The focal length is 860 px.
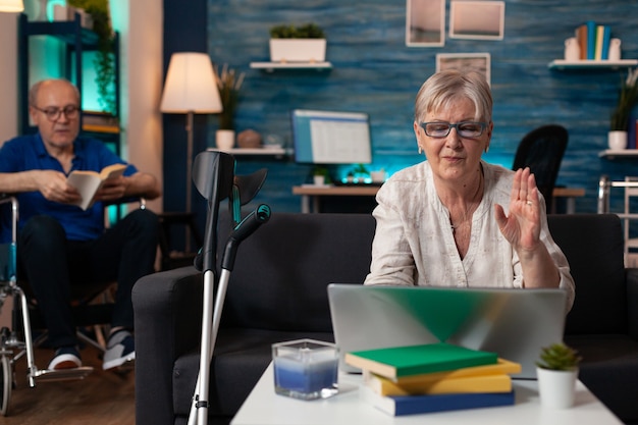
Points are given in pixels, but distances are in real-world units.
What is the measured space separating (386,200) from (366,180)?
10.6 ft

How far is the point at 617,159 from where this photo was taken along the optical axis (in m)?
5.40

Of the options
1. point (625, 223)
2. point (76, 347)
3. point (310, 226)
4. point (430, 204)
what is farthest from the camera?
point (625, 223)

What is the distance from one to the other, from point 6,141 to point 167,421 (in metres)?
1.96

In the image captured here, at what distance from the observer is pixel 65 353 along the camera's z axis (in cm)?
311

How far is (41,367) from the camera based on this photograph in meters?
3.71

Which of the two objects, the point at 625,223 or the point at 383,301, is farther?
the point at 625,223

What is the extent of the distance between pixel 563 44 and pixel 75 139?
3.21 m

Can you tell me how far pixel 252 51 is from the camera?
5.66m

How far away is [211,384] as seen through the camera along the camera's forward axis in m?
2.15

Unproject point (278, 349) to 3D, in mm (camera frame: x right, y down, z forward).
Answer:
(-68, 231, 1453)

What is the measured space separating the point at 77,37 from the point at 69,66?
17.7 inches

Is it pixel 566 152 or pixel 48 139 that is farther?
pixel 566 152

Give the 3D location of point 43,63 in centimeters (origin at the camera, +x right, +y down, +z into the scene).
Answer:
(-142, -76, 442)

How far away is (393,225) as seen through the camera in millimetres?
2064

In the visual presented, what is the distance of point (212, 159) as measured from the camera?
231 centimetres

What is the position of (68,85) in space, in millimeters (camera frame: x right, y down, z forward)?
(-1060, -540, 3645)

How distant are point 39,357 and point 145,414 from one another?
1.94m

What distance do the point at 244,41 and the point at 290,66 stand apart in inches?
16.6

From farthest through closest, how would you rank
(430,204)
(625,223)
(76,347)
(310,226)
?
1. (625,223)
2. (76,347)
3. (310,226)
4. (430,204)

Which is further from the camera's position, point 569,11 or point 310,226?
point 569,11

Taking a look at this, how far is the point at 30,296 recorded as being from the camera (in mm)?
3316

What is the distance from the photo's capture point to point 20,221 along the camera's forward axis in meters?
3.40
